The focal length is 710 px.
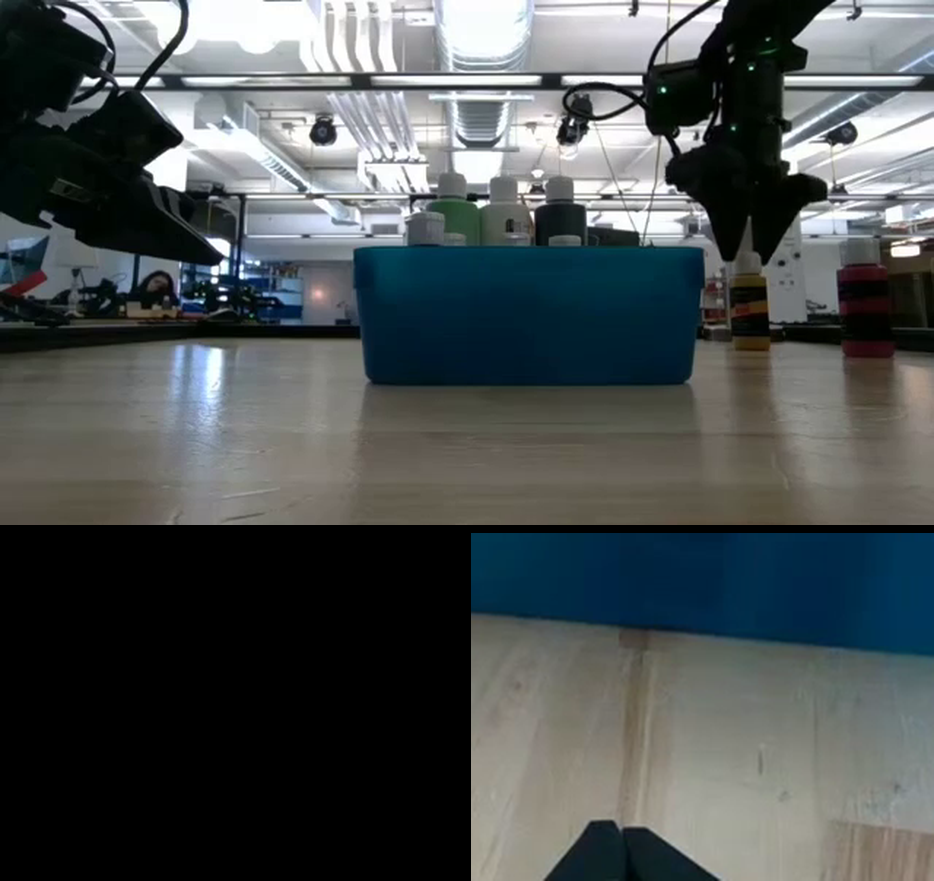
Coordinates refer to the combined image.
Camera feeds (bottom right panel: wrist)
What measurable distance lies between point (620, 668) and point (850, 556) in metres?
0.08

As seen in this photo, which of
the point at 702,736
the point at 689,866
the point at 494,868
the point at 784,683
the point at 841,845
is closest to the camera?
the point at 689,866

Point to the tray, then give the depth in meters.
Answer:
(767, 540), 0.231 meters

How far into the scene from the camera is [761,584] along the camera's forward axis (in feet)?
0.81

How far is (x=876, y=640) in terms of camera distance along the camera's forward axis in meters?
0.27

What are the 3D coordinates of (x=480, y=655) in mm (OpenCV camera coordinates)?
(-80, -19, 247)

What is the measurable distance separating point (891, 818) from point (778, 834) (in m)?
0.03

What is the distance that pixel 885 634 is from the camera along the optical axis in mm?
263

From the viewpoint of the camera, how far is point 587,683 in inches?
9.59

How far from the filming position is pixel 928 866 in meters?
0.21

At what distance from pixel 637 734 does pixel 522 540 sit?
0.08 m

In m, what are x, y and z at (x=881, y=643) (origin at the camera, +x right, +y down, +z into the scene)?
(0.061, -0.022, 0.268)

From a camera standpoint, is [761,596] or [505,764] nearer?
[505,764]

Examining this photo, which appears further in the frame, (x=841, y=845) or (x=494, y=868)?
(x=841, y=845)

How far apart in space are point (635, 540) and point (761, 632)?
0.199 feet

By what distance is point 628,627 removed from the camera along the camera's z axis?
26.6 centimetres

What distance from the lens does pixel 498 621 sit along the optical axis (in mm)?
261

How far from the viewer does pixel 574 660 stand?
0.822 ft
